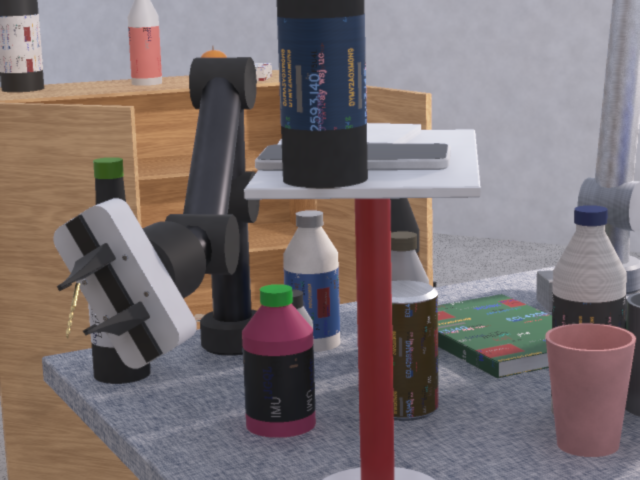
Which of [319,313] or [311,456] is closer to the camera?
[311,456]

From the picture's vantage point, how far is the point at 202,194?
1279 millimetres

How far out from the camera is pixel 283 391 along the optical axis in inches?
48.54

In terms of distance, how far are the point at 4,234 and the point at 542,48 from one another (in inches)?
105.44

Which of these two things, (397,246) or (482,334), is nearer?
(397,246)

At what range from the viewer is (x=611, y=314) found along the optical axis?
4.041 ft

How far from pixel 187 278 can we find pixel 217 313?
1.129ft

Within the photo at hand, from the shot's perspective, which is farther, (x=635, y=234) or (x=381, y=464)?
(x=635, y=234)

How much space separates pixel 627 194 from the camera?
5.352ft

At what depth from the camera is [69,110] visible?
255.7cm

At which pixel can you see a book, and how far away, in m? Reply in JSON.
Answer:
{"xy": [495, 334], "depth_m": 1.465}

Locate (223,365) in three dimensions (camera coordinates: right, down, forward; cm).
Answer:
(-10.4, 13.5, 144.5)

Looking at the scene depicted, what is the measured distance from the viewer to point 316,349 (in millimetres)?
1480

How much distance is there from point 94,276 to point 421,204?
1585mm

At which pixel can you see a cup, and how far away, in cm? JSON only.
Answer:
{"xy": [589, 386], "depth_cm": 115.6}

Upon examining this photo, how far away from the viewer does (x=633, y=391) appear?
4.166ft

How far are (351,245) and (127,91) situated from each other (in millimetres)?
562

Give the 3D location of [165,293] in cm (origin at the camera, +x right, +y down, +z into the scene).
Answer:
(-12.6, 4.4, 109.6)

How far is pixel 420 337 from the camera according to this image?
1.254 m
